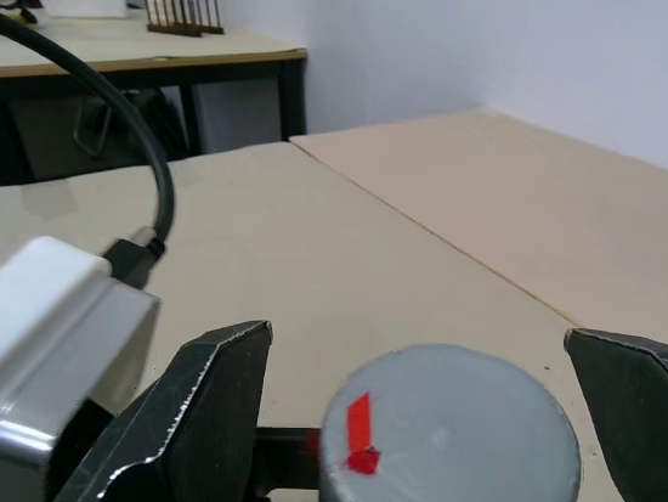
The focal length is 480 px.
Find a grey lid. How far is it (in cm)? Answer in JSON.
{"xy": [479, 473], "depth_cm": 7.2}
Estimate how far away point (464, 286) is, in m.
0.389
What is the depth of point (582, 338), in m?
0.096
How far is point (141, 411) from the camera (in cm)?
6.2
